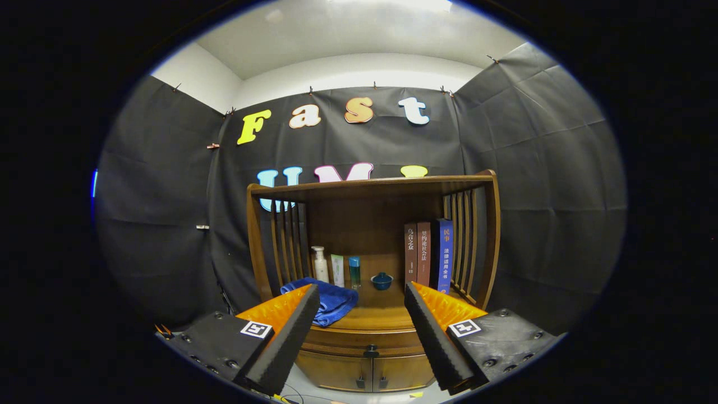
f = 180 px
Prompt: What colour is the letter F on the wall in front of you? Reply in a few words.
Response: Yellow-green

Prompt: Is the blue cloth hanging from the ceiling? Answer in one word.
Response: No

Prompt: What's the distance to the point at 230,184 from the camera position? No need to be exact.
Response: Looks like 106 cm.

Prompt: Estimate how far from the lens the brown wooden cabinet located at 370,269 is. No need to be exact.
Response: Close to 68 cm.

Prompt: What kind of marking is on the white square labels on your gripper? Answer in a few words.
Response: Black-and-white fiducial-style markers

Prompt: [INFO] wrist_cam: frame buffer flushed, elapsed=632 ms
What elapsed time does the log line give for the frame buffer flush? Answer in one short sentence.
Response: The log gives an elapsed time of 632 ms.

